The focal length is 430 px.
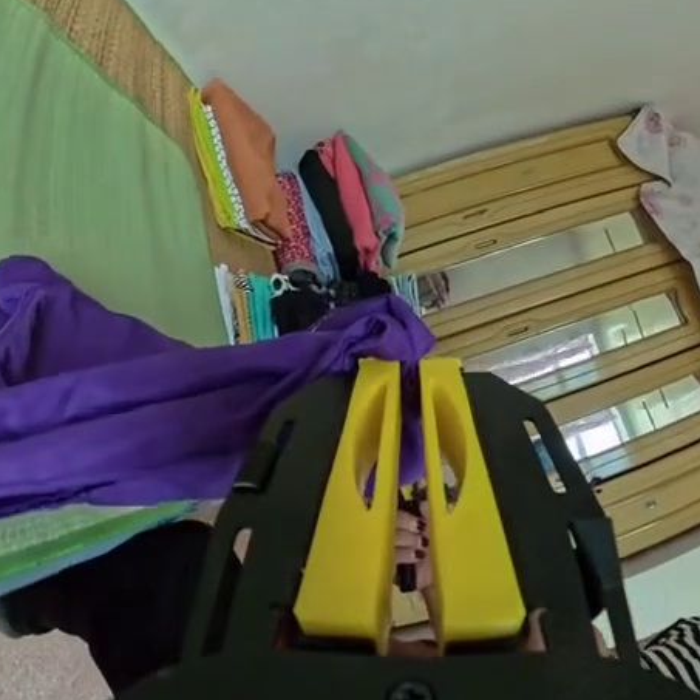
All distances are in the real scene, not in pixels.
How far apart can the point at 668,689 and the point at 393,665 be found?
0.130ft

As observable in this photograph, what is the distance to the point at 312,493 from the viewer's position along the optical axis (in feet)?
0.269

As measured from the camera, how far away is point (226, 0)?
70.0 cm

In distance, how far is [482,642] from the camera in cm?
5.7

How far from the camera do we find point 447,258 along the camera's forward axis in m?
1.642

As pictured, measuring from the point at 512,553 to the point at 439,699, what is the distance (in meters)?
0.030

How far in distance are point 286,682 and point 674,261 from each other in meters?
2.098

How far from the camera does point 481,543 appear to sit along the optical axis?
2.71 inches

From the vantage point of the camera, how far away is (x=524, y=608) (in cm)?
5.8

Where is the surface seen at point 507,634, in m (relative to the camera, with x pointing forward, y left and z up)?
(0.056, -0.024, -0.045)

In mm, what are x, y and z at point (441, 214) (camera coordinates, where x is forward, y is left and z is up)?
(1684, -358, 554)

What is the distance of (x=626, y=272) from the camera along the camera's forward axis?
62.19 inches

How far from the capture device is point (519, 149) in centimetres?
165.1

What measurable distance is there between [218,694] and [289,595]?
0.021 m

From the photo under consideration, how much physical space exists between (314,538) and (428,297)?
1606mm

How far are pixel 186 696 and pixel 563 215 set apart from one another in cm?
189.4

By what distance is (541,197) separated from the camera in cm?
161.7

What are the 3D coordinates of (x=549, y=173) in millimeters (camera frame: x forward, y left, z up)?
(1618, -817, 756)
